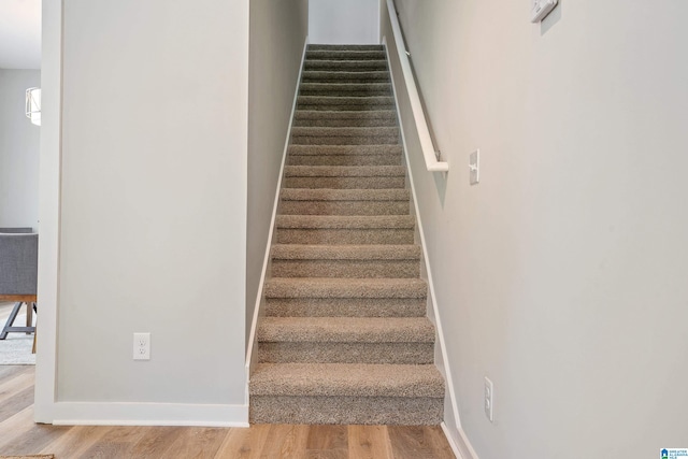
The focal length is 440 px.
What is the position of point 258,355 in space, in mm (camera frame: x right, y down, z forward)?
(-413, 607, 2139)

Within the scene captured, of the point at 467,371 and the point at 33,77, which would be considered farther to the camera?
the point at 33,77

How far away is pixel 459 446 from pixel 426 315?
762 mm

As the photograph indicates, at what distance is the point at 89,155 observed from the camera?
1921mm

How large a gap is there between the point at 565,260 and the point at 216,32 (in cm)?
170

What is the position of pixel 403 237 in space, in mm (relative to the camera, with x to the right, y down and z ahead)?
(377, 48, 2801)

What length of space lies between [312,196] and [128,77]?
142 centimetres

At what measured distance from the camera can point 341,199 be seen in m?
3.07

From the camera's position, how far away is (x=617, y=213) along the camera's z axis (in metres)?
0.76

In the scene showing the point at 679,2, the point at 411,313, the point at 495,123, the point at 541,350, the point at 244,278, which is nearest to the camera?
the point at 679,2

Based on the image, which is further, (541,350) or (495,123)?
(495,123)

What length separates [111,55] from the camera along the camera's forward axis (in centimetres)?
193

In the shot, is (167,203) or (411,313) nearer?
(167,203)

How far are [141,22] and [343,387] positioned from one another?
5.94 ft

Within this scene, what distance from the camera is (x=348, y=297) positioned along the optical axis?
2359mm

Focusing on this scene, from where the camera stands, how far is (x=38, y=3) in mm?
4172

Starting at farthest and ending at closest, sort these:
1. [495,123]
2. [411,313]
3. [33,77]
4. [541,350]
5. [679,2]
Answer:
[33,77]
[411,313]
[495,123]
[541,350]
[679,2]

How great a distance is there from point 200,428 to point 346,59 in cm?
415

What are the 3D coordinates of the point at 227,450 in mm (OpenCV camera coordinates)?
(-444, 843, 1686)

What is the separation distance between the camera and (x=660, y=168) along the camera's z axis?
657 millimetres

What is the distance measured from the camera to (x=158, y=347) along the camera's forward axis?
1916mm

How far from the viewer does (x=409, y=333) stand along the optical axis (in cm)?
212

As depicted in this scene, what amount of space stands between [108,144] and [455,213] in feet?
4.97
